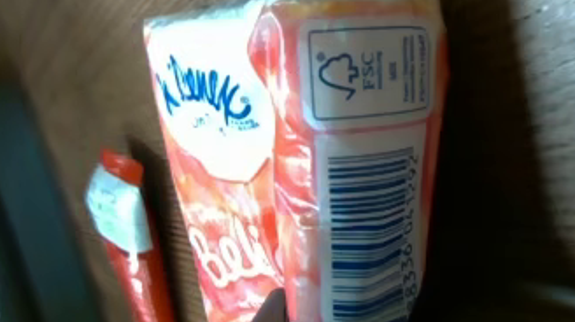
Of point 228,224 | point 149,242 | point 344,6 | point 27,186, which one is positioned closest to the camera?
point 344,6

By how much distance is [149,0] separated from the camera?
0.512ft

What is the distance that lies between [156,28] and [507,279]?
7.0 cm

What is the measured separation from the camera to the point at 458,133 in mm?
83

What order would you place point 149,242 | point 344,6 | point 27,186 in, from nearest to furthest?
1. point 344,6
2. point 149,242
3. point 27,186

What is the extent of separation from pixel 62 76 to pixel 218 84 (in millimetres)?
187

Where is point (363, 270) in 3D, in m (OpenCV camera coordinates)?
(0.010, 0.013, 0.071)

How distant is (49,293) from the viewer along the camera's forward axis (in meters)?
0.33

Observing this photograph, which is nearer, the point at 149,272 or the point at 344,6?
the point at 344,6

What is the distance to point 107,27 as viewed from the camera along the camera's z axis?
0.620ft

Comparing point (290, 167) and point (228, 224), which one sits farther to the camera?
point (228, 224)

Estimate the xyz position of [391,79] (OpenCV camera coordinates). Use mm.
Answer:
(12, -10, 66)

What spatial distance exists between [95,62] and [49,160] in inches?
5.30

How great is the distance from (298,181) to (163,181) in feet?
0.42

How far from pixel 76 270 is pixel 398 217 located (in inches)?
12.22

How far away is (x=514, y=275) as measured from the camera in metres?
0.08

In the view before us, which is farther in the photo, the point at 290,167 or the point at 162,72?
the point at 162,72

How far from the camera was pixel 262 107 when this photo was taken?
81 mm

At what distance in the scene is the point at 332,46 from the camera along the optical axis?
0.209ft

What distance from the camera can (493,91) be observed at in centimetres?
7.5

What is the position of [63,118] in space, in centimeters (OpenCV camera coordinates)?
(-10.1, -2.1, 27.3)

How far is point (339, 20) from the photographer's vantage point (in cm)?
6.3

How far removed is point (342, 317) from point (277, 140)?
24mm
